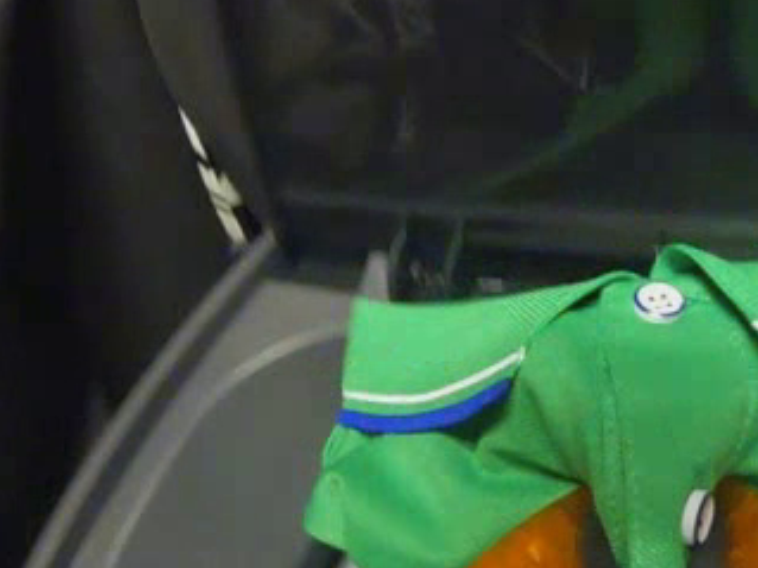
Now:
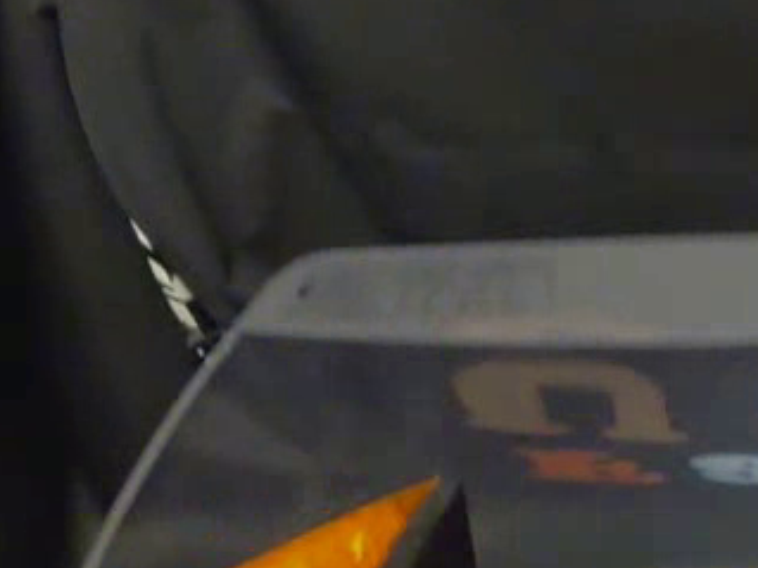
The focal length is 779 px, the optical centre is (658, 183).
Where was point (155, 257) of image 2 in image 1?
[203, 156]
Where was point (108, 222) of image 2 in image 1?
[153, 109]
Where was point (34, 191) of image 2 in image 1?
[75, 74]
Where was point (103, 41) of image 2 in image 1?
out of view
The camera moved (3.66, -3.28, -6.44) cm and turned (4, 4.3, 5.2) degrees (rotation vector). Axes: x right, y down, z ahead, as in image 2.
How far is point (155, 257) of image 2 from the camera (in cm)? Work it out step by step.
In image 1: (203, 156)
Lens distortion: too large to triangulate
Estimated depth ~ 69.5 cm
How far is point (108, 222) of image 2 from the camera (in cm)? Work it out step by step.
In image 1: (153, 109)
Lens distortion: too large to triangulate
Estimated depth ~ 64.1 cm
